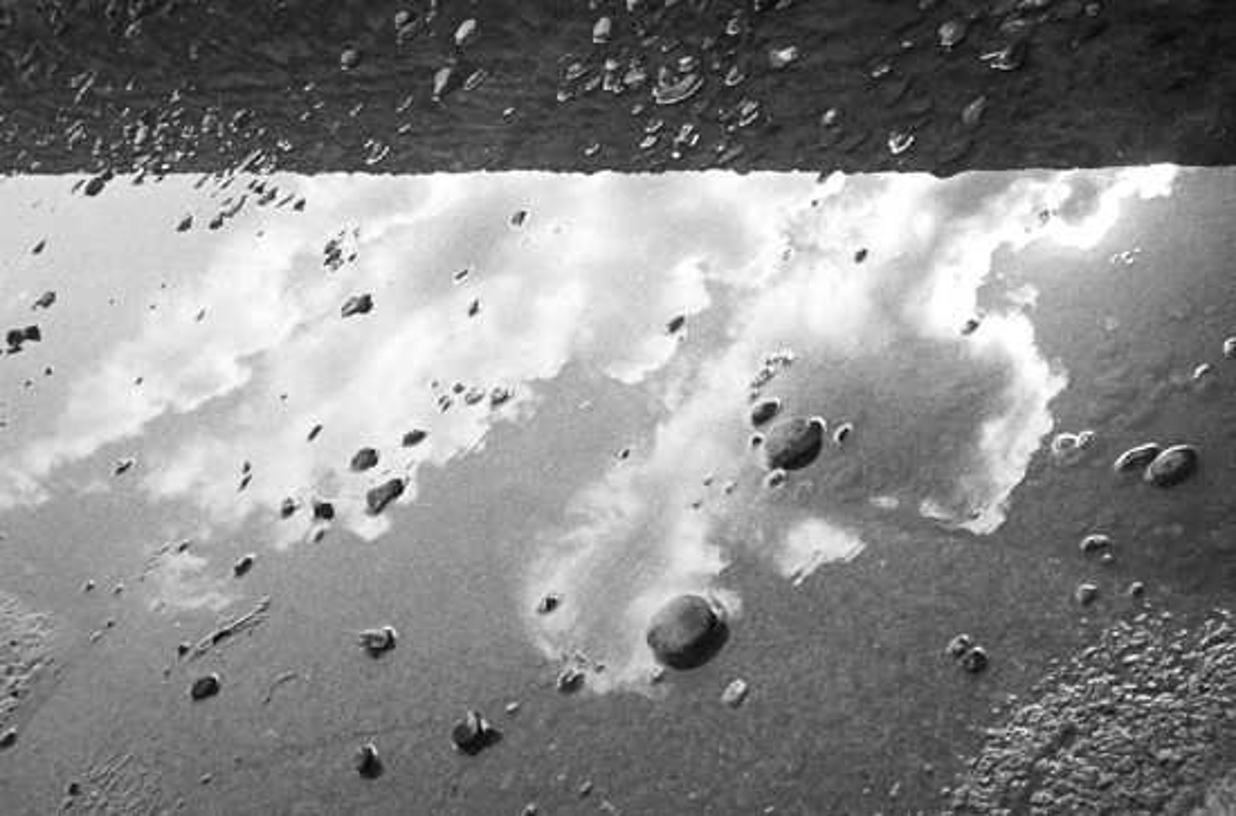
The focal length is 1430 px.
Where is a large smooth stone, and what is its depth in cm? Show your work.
Location: (684, 630)
Edges: (657, 657), (711, 603)
Apparent span = sqrt((711 - 657)^2 + (657 - 603)^2) = 76 px
True span: about 10.0 cm
Depth = focal length * true span / apparent span = 1430 * 10.0 / 76 = 188.2 cm
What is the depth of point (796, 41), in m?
2.519
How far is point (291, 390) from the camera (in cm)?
273.7
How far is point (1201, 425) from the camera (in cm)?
172.0
